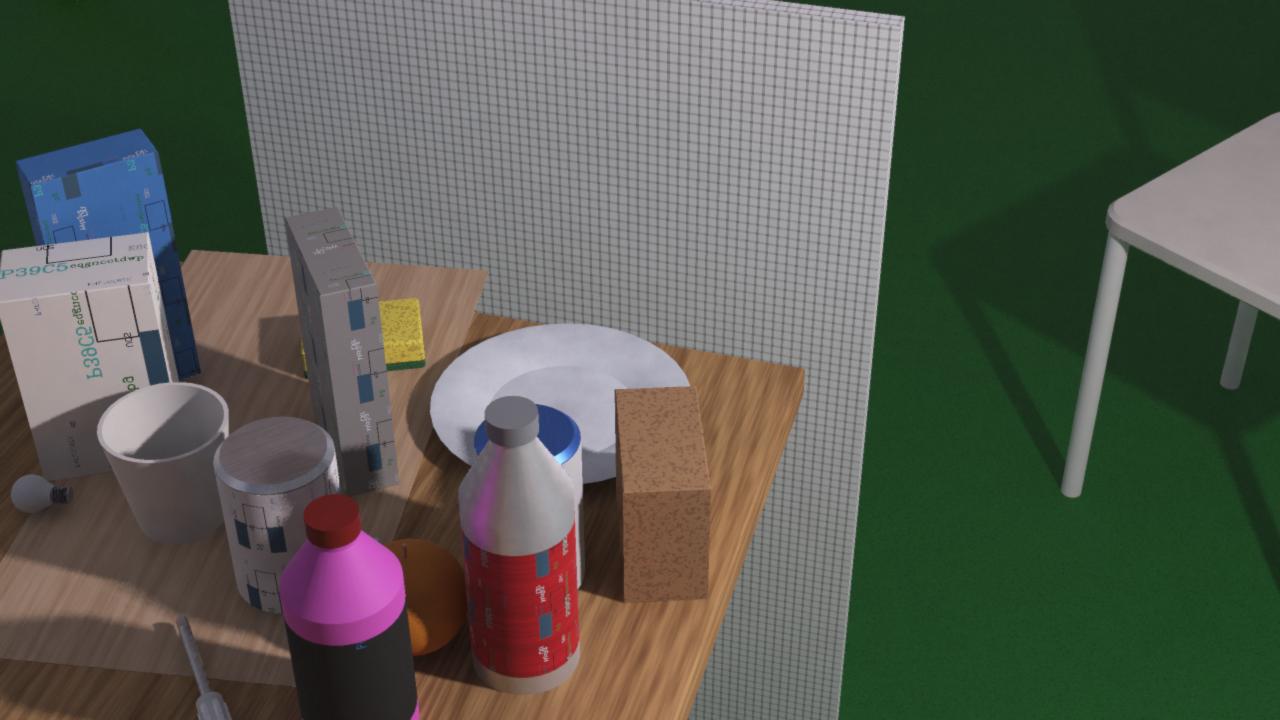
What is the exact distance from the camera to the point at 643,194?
1.64m

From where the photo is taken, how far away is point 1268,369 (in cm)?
267.3

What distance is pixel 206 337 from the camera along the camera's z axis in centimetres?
135.8

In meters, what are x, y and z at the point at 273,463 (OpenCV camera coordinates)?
(-0.224, 0.063, 1.065)

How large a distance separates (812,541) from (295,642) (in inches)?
37.02

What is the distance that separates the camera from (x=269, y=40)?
5.445 ft

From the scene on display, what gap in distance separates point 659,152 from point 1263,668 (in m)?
1.11

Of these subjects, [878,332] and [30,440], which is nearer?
[30,440]

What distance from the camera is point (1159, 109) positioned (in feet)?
10.94

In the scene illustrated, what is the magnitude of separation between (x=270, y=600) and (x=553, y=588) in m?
0.20

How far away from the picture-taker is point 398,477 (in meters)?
1.21

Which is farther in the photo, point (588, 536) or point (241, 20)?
point (241, 20)

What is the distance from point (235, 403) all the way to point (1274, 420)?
1783 mm

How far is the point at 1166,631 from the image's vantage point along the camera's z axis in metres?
2.23

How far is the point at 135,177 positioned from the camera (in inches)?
47.50

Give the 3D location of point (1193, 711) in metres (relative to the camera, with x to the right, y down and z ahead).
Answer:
(0.675, 0.428, 2.121)

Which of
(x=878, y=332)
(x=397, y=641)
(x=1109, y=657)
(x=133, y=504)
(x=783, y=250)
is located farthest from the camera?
(x=878, y=332)
